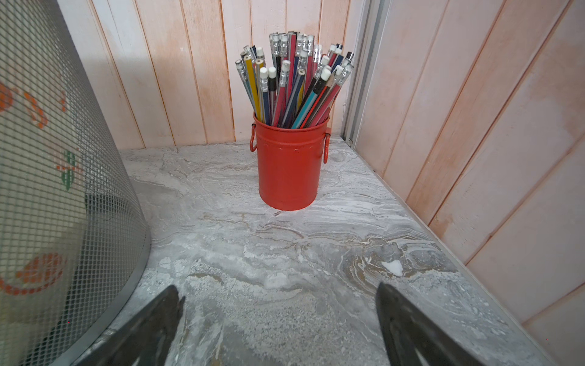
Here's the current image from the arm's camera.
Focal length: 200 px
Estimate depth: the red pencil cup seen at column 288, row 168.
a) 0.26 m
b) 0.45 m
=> a) 0.26 m
